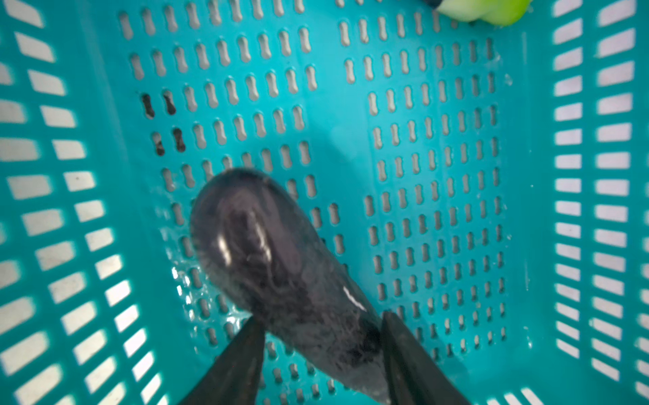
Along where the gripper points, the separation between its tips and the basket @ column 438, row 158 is 0.051 meters.
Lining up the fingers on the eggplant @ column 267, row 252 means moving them 0.016 meters to the left and 0.038 meters up.
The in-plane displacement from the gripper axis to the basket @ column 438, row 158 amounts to 0.063 meters to the right and 0.051 meters up.
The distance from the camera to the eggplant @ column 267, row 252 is 0.075 meters.
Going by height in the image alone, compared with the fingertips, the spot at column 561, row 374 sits lower.
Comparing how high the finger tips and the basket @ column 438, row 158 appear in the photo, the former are lower.
